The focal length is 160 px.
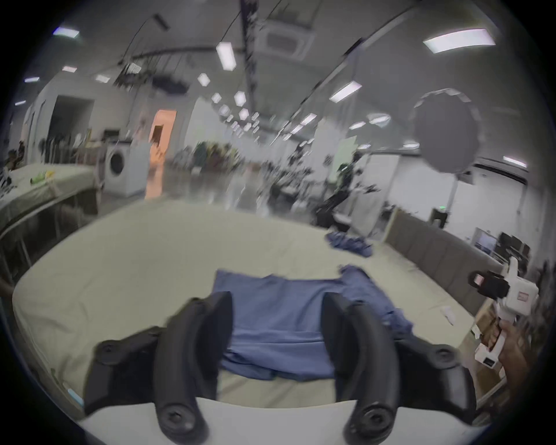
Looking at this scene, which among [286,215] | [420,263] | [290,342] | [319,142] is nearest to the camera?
[290,342]

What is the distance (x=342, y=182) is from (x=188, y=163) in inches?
231.59

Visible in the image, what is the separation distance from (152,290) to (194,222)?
48.2cm

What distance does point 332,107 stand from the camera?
5320 millimetres

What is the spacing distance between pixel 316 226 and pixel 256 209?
3.900ft

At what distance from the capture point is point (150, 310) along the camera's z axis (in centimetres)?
25.6

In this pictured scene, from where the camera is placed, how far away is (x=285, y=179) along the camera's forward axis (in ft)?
13.906

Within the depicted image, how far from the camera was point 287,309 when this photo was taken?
0.407 meters

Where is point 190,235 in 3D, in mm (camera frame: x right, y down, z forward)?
(-365, 50, 626)

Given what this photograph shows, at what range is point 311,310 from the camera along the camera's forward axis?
16.80 inches

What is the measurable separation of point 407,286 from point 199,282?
1031 millimetres

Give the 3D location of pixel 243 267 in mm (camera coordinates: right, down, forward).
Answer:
(-119, 151, 541)

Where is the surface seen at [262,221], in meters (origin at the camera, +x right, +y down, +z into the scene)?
(-0.102, -0.011, 1.068)

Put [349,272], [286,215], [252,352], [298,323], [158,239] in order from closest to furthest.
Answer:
[252,352] → [298,323] → [158,239] → [349,272] → [286,215]

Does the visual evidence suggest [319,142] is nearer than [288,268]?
No

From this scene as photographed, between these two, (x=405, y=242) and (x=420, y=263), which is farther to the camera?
(x=405, y=242)

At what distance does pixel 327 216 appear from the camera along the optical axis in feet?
8.989

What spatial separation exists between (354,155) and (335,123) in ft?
13.203

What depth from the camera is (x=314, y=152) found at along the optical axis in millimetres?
6013

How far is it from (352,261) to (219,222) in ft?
2.508

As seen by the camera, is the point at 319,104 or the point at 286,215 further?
the point at 319,104

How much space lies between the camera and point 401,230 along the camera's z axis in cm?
118.6

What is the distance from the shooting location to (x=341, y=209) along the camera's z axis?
4.177 metres
